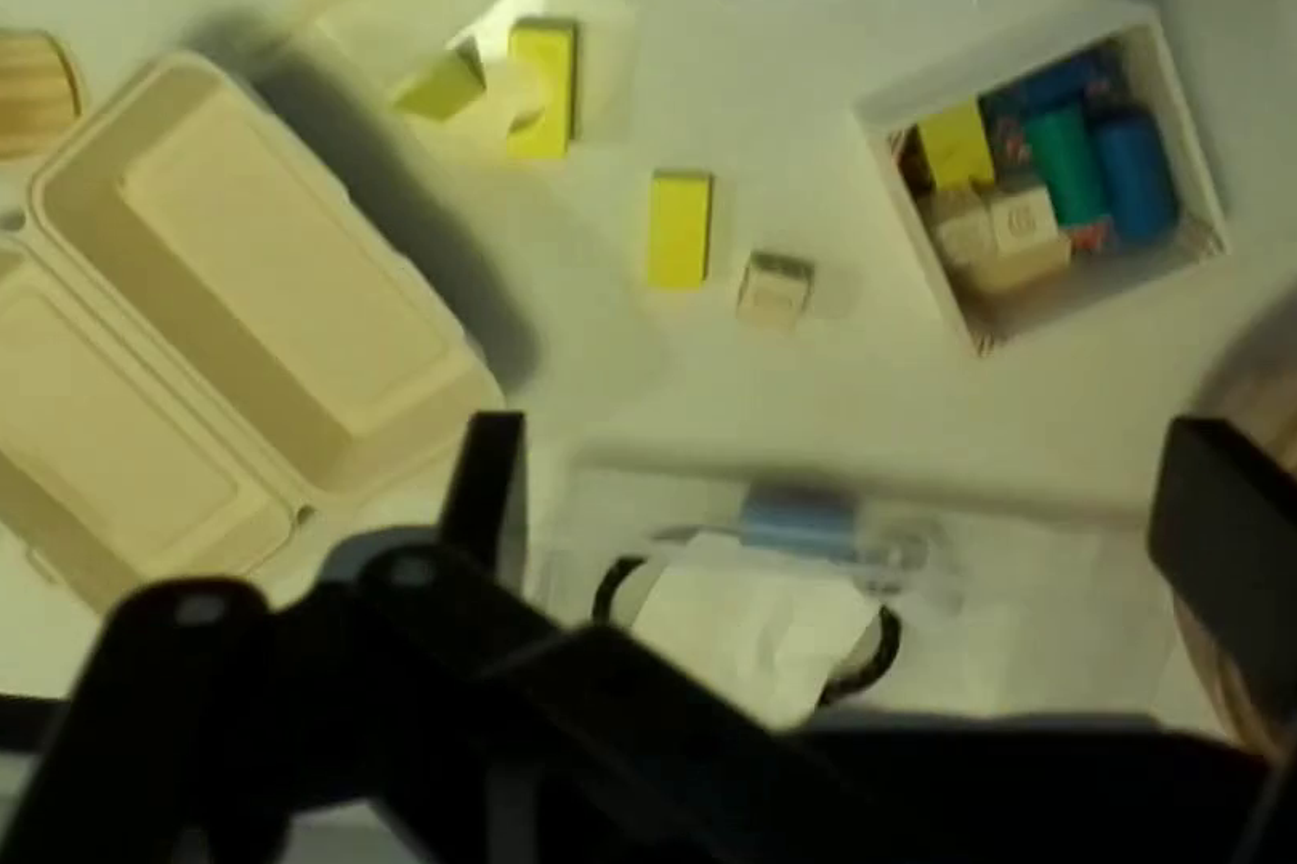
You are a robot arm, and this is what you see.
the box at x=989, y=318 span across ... 14.2 centimetres
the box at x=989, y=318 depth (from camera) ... 60.6 centimetres
